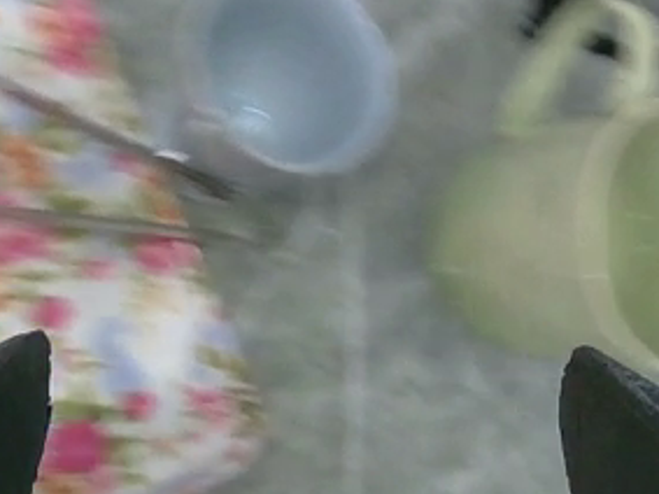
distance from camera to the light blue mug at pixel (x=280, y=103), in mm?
436 mm or so.
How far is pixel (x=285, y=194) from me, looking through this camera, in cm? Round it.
Pixel (x=285, y=194) sits about 45 cm away.
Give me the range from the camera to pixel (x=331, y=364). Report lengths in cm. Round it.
About 44 cm from the camera.
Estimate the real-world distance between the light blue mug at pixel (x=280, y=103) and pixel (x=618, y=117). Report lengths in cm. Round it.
Somewhere around 18 cm.
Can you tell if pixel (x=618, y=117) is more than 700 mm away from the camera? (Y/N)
N
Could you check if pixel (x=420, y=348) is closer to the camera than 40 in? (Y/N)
Y
